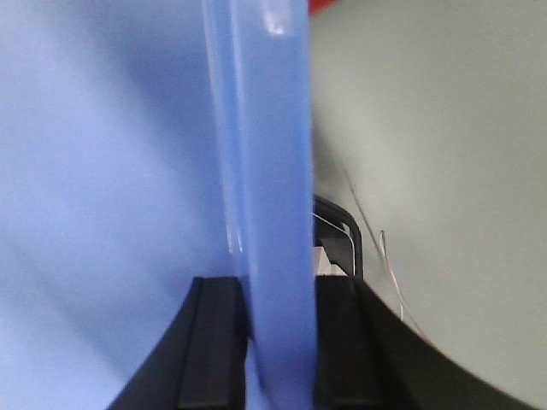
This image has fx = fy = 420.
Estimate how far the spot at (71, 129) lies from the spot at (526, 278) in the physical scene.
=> Around 116.9cm, point to point.
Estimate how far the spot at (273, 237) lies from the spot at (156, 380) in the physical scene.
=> Around 3.3cm, point to point.
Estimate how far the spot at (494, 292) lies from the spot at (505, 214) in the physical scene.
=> Around 21.6cm, point to point.
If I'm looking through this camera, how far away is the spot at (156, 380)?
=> It's roughly 7.7cm from the lens.
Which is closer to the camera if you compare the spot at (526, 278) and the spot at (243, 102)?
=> It looks like the spot at (243, 102) is nearer.
